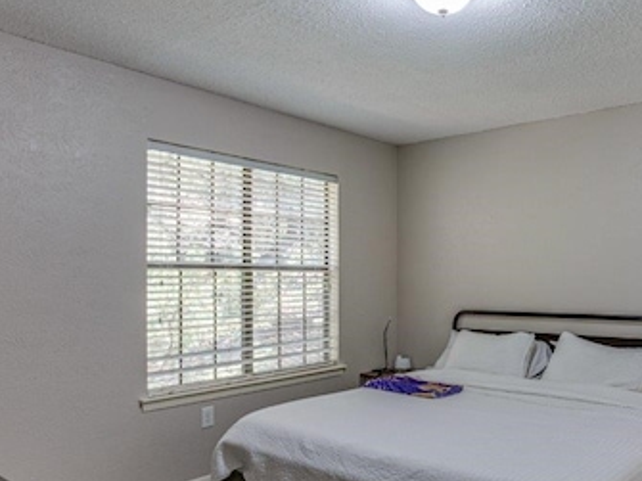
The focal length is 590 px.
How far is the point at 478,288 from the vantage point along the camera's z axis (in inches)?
179

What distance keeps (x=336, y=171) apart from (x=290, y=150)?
469mm

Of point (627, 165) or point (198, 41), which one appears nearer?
point (198, 41)

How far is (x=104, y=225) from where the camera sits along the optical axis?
3476mm

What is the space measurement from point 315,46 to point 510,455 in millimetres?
2182

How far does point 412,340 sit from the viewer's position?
5017mm

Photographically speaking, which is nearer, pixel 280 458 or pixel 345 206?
pixel 280 458

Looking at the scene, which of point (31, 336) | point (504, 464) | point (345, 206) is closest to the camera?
point (504, 464)

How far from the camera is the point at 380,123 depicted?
4501 mm

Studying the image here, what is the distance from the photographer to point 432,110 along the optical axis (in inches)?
160

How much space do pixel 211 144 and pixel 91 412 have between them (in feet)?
5.60

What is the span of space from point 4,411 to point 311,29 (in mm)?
2334

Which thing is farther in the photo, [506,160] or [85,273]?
[506,160]

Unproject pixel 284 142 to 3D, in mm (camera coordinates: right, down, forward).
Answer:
(-225, -690, 4340)

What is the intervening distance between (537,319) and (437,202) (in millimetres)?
1331

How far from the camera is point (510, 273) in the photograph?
4.33 m

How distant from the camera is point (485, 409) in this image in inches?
118

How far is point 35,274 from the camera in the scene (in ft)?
10.6

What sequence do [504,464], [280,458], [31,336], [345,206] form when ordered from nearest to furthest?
[504,464]
[280,458]
[31,336]
[345,206]

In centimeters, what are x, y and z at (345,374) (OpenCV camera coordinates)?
(22, 107, 466)

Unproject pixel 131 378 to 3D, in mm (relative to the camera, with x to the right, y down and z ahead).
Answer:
(-1029, 783, 3527)

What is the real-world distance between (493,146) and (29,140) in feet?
10.0

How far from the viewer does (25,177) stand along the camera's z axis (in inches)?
127
